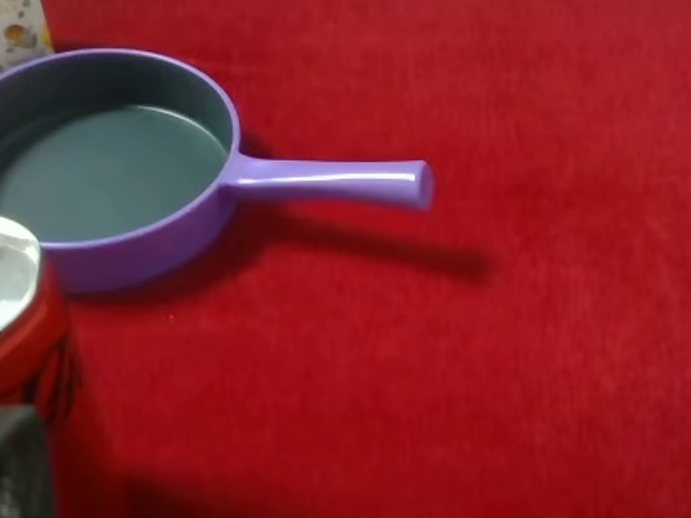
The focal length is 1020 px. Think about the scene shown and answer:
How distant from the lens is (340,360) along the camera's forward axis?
0.462 meters

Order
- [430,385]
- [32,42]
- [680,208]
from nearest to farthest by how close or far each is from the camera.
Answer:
[430,385]
[680,208]
[32,42]

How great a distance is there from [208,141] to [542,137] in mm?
185

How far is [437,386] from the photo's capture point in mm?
453

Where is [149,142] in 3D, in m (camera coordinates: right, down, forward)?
(-0.105, -0.063, 0.556)

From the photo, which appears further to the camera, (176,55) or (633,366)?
(176,55)

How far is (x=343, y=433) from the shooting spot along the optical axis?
17.23 inches

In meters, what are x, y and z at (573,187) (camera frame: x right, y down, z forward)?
(0.122, -0.038, 0.537)

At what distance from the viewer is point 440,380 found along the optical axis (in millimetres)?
456

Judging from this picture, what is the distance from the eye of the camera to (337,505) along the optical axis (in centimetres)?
41.6

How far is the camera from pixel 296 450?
1.418 feet

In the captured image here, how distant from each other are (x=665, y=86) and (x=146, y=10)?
12.64 inches

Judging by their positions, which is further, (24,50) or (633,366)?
(24,50)

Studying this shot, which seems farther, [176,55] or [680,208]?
[176,55]

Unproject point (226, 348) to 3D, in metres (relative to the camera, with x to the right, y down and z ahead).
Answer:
(-0.053, 0.040, 0.466)

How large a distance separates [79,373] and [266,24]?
1.145 feet

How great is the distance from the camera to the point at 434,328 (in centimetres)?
47.4

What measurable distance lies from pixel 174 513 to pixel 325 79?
0.281m

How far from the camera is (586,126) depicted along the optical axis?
57.0 cm

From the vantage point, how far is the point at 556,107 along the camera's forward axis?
581mm

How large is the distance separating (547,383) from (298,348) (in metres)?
0.113

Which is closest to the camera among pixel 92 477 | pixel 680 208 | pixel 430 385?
pixel 92 477

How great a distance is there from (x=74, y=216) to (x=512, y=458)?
247 millimetres
